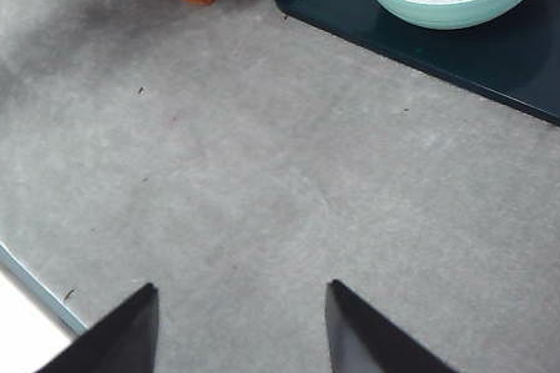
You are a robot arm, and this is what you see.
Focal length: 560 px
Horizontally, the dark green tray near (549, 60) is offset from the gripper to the right.
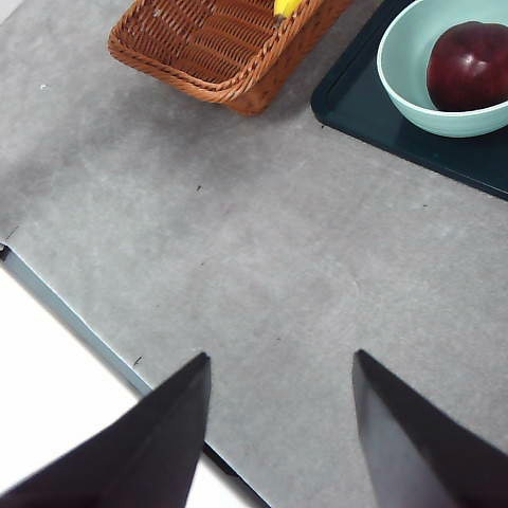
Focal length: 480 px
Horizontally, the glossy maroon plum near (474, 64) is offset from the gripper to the right.
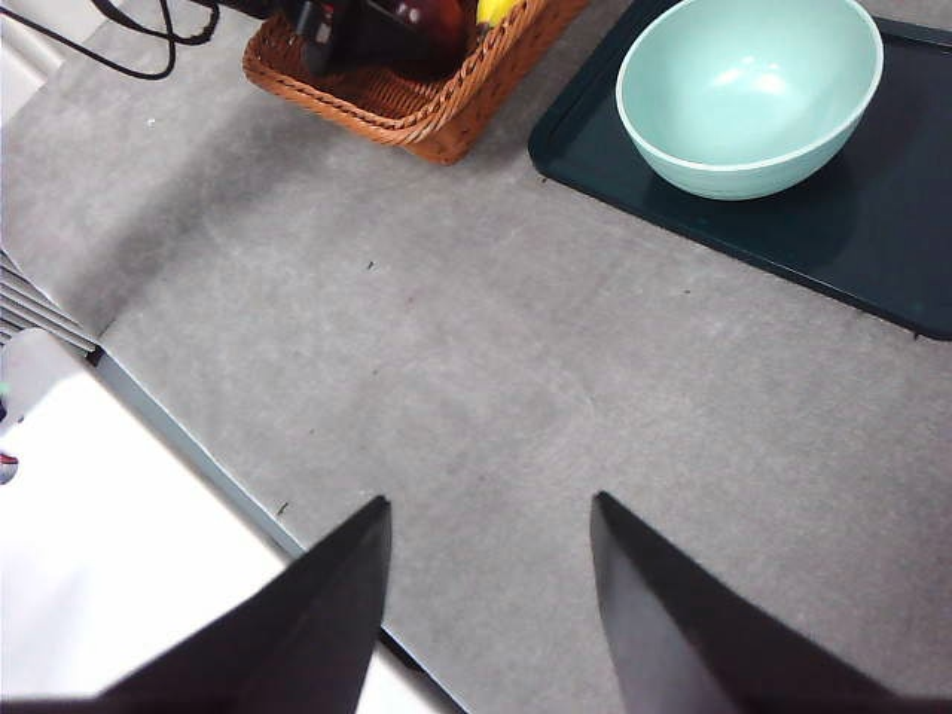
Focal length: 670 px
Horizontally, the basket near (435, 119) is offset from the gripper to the left.
